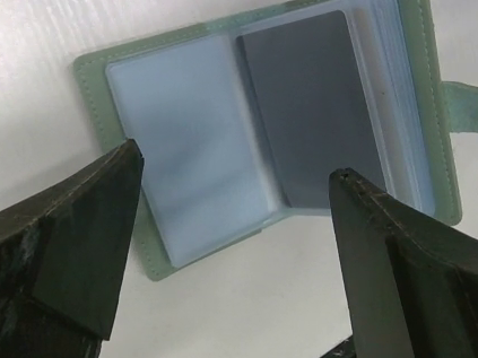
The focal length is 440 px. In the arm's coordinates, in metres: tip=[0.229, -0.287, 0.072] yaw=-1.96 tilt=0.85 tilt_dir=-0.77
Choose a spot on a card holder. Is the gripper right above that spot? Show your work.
Card holder: at (220, 99)
Where the gripper would land: (190, 153)
Error right in the image: about 0.014 m
Error up in the image: about 0.024 m
Image right, in the arm's axes = (cos(yaw), sin(yaw)) = (cos(-1.96), sin(-1.96)) = (-0.379, -0.925)
Image up, in the arm's axes = (-sin(yaw), cos(yaw)) = (0.925, -0.379)
Move = error right * image right + error up * image up = 0.014 * (-0.379, -0.925) + 0.024 * (0.925, -0.379) = (0.017, -0.022) m
Target = tip + move = (0.229, -0.287) + (0.017, -0.022) = (0.246, -0.309) m
Length of the move = sqrt(0.017^2 + (-0.022)^2) = 0.028 m
Lined up (within 0.02 m)? 0.028 >= 0.02, so no
